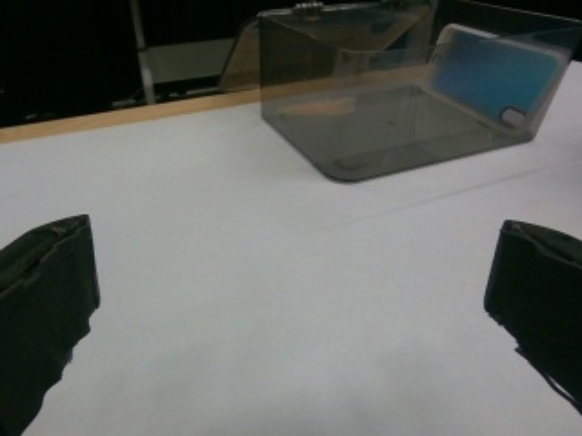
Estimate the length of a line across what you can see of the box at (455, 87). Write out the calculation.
True size ≈ 25.6 cm
Edge pixels: (263, 95), (559, 83)
Size in pixels = √((559 - 263)² + (95 - 83)²) = 296 px
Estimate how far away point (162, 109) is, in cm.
48.3
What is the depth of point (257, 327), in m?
0.202
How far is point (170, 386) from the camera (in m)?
0.177
